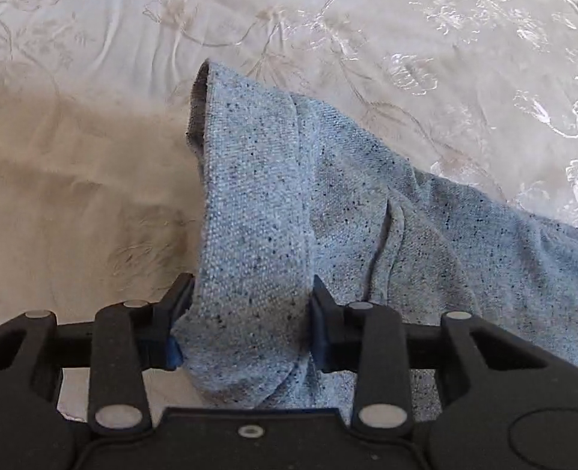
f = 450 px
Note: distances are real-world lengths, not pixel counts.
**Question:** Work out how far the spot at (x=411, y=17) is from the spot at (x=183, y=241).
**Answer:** about 32.4 centimeters

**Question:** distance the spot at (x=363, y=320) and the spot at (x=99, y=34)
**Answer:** about 30.3 centimeters

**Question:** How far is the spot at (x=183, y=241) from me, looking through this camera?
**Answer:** about 23.7 centimeters

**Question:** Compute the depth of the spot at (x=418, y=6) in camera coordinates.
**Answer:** about 41.1 centimeters

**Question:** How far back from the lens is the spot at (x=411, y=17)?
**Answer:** about 39.5 centimeters

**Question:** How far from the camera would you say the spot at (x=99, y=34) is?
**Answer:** about 29.5 centimeters

